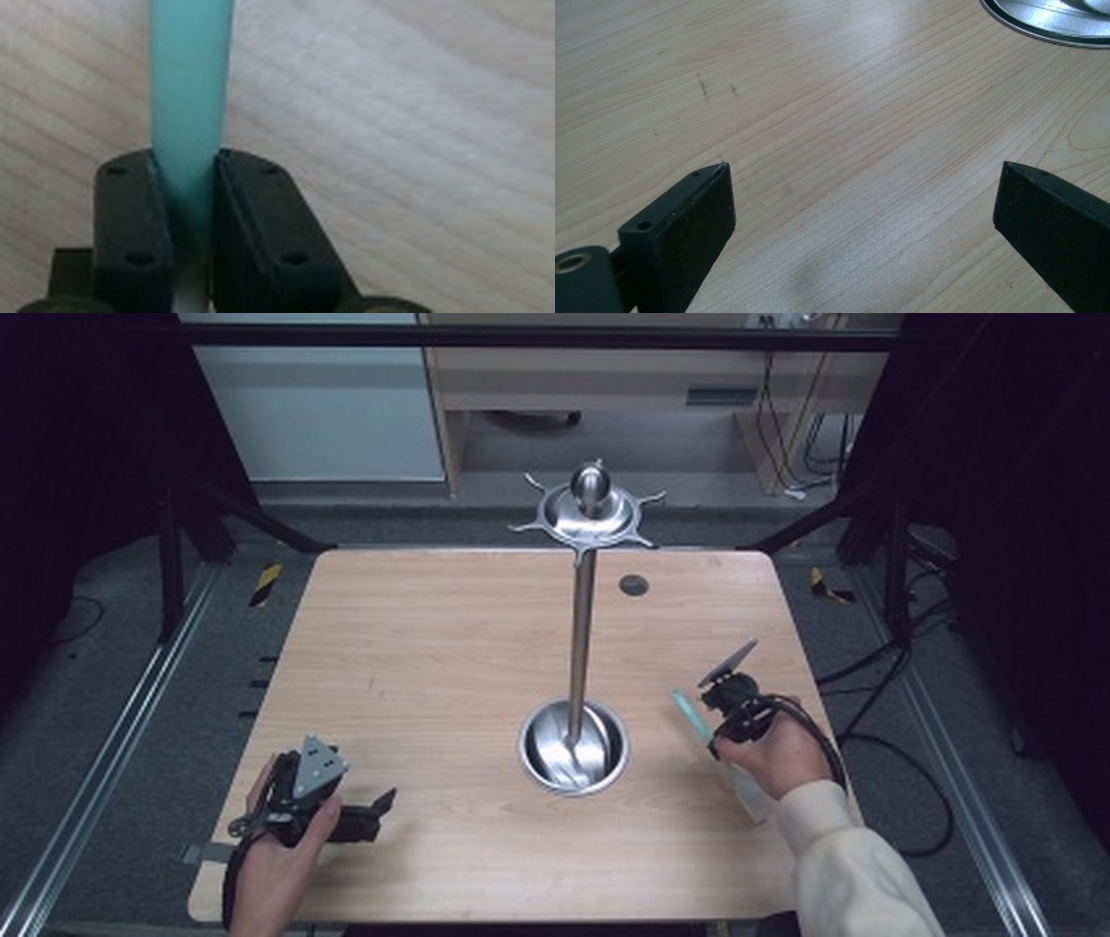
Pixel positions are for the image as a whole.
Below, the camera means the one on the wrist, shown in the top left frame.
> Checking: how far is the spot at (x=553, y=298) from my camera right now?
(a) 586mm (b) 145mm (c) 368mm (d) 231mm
(b) 145mm
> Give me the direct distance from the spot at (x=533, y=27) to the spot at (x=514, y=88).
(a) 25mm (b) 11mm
(b) 11mm
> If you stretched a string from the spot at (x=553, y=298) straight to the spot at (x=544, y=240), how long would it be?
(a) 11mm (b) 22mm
(a) 11mm
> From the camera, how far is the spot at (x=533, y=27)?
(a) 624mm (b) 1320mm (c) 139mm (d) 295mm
(c) 139mm
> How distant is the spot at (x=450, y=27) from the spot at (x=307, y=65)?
26mm
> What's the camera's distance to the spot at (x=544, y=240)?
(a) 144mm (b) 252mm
(a) 144mm
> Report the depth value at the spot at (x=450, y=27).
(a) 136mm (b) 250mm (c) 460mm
(a) 136mm
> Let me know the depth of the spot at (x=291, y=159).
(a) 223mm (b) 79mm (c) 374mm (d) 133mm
(d) 133mm
